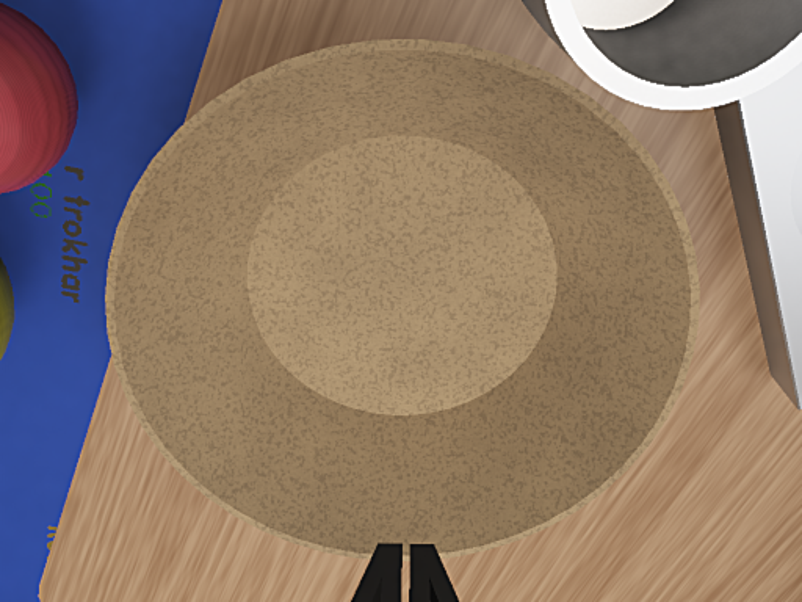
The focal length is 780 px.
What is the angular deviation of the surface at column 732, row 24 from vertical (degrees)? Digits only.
1

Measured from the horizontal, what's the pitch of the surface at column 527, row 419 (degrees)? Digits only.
50

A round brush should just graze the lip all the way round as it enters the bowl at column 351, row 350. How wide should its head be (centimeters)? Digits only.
13.4

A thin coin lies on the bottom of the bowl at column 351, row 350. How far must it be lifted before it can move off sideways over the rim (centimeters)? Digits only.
3.0

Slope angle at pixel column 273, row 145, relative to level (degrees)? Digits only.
50

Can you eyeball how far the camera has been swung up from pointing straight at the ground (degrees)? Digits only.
27

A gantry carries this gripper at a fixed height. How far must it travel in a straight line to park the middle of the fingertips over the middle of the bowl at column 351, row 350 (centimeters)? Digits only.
0.4

